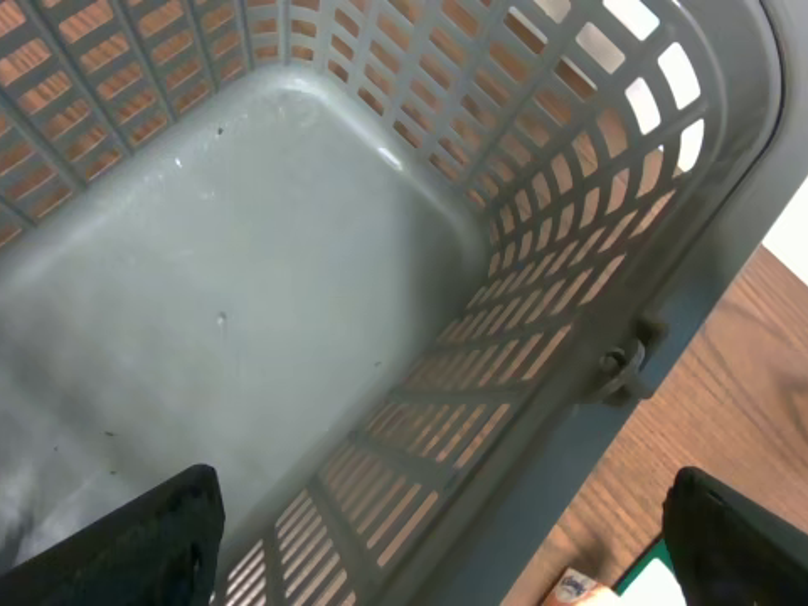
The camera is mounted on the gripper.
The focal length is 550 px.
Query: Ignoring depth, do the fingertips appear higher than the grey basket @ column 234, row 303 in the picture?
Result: no
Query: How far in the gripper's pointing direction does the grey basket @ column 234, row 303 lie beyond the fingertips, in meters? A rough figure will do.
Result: about 0.26 m
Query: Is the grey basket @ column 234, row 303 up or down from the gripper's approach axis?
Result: down
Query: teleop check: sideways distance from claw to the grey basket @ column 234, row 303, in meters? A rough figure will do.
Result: left by 0.14 m
